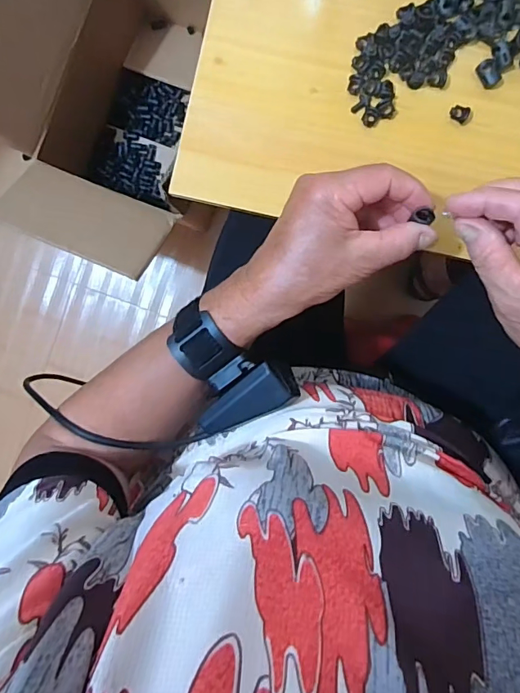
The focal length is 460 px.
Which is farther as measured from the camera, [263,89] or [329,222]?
[263,89]

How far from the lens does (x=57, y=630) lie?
0.197m

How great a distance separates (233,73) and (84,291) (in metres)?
0.638

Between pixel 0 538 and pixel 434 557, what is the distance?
0.711 feet

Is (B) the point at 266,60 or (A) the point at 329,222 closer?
(A) the point at 329,222

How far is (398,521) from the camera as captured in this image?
0.808 feet

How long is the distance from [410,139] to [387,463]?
24.7 centimetres

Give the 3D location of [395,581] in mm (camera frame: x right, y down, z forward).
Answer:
(60, 103, 223)

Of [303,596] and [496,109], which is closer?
[303,596]

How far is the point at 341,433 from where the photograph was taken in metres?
0.312

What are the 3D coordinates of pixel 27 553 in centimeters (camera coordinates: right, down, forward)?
(-11.2, 9.7, 23.6)

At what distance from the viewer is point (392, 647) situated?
200 millimetres

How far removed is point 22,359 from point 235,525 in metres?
0.827

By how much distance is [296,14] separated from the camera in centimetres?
33.3

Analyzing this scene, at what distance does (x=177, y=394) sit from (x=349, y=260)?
0.151m

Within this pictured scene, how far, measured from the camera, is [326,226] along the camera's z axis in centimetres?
26.3

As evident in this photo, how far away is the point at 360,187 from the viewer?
0.262 meters

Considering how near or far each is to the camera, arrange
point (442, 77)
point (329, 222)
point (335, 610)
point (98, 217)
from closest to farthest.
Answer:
1. point (335, 610)
2. point (329, 222)
3. point (442, 77)
4. point (98, 217)

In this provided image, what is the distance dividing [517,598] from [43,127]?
0.774 m

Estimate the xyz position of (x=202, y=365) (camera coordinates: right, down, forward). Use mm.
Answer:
(-38, 10, 305)

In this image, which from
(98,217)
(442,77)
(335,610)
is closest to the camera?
(335,610)

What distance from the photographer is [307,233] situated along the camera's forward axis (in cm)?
26.8

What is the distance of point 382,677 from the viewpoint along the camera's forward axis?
0.637 feet
